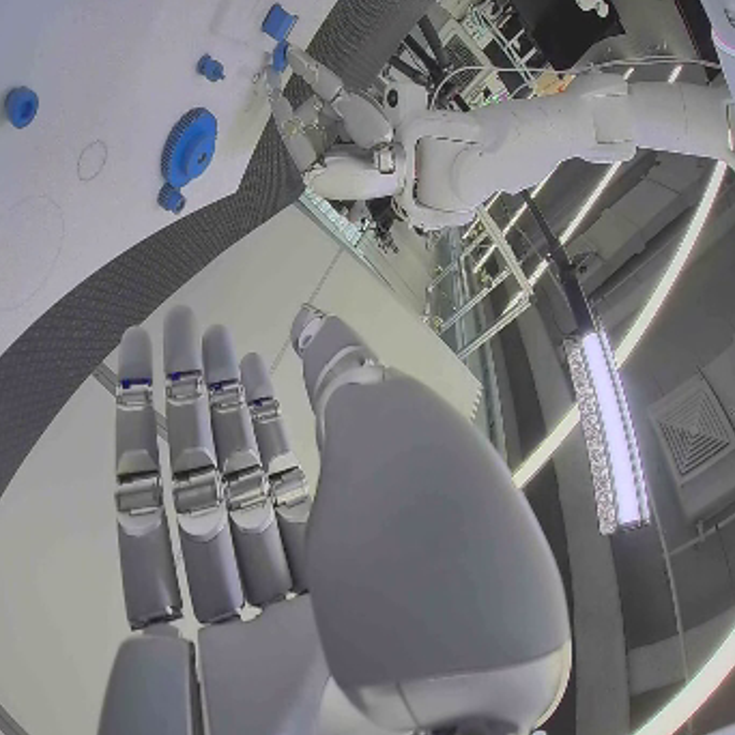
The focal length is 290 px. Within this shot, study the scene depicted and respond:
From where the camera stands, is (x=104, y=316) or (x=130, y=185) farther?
(x=104, y=316)

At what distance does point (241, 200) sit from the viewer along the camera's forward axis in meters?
0.436

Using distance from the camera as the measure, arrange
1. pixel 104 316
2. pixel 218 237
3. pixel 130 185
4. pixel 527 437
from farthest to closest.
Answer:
pixel 527 437 → pixel 218 237 → pixel 104 316 → pixel 130 185

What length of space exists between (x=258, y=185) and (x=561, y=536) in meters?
2.843

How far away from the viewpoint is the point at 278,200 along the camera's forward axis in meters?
0.646

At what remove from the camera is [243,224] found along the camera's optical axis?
0.528 m

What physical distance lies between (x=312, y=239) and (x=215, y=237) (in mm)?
1082

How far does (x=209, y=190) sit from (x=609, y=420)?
80.2cm

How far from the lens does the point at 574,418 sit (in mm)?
1379

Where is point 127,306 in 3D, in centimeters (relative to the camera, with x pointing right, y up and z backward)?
(-29.4, 7.2, -28.6)

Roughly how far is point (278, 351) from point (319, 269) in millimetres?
402

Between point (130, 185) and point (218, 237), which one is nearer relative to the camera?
point (130, 185)

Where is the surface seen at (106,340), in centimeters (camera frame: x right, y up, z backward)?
(-31.6, 3.9, -26.9)

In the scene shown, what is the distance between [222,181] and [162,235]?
9.9 centimetres

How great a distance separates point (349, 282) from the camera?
1.502 m

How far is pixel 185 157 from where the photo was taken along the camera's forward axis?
0.670 ft

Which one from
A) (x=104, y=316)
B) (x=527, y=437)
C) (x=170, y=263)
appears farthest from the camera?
(x=527, y=437)

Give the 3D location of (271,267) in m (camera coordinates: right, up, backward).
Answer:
(-0.461, 0.402, -1.365)

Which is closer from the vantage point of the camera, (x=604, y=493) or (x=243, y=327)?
(x=604, y=493)

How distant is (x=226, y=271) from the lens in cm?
126.6

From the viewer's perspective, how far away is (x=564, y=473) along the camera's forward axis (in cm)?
225.7

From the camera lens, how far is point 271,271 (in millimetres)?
1365

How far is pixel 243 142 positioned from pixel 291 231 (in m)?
1.175
